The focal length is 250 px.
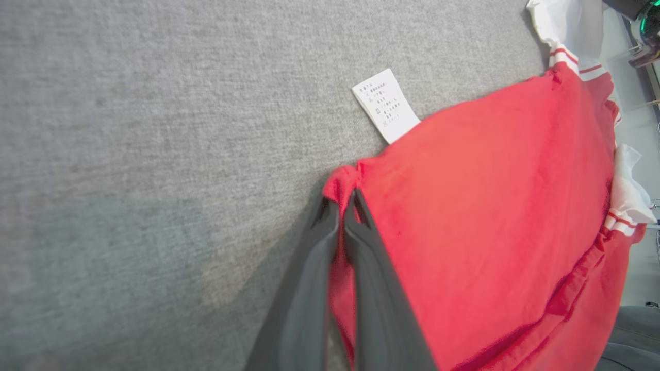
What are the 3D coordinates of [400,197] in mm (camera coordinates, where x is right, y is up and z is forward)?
(32, -9, 112)

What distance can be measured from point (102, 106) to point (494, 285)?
0.606ft

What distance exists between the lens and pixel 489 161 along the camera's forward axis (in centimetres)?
14.6

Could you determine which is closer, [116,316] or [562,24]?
[116,316]

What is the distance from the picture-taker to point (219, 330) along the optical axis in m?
0.074

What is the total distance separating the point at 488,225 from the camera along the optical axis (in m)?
0.139

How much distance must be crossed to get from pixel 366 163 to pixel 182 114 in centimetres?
6.7

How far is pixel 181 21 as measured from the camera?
79mm

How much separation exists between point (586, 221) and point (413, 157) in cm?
21.2

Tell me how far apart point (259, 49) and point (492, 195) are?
0.143 metres

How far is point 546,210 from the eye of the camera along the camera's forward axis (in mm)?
166

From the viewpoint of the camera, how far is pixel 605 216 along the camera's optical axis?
24.0 cm

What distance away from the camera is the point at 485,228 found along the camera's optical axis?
13.7 centimetres

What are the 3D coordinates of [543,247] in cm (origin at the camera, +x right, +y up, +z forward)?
(13.8, -4.5, 15.7)

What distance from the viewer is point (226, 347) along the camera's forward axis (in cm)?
7.5

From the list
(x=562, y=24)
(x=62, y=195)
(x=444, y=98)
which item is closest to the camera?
(x=62, y=195)

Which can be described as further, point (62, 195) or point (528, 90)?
point (528, 90)

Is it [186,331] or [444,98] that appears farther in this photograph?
[444,98]

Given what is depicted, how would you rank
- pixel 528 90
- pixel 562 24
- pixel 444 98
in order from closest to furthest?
pixel 444 98, pixel 528 90, pixel 562 24

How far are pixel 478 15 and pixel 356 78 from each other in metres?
0.138

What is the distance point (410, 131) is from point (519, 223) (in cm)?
10.1

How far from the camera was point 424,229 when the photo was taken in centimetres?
11.6

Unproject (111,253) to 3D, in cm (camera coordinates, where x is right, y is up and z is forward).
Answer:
(-5.8, -2.0, 6.4)
